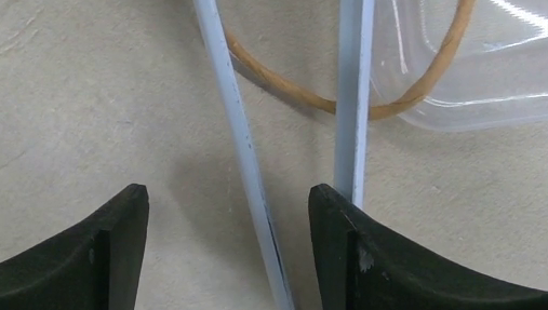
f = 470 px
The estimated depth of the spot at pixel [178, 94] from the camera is 0.157 meters.
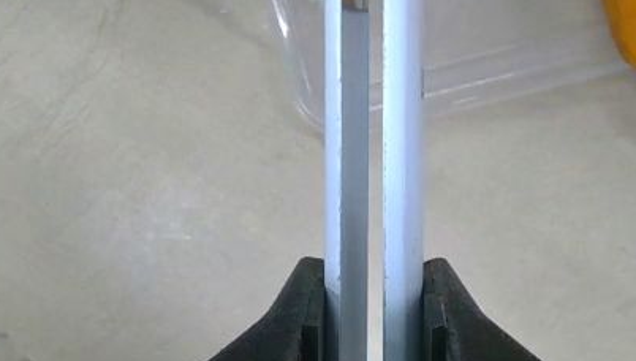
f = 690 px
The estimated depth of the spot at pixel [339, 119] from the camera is 0.125 meters.
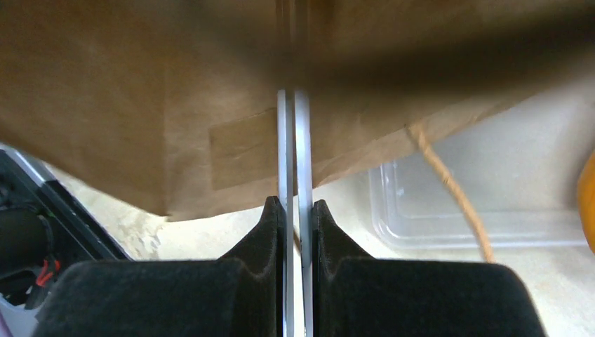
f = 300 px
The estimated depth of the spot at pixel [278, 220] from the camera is 0.111 meters.
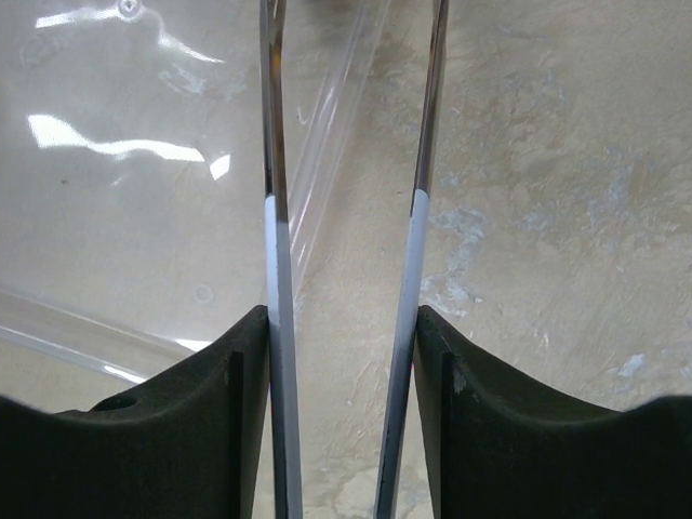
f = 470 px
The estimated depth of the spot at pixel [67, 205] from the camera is 0.258 meters.
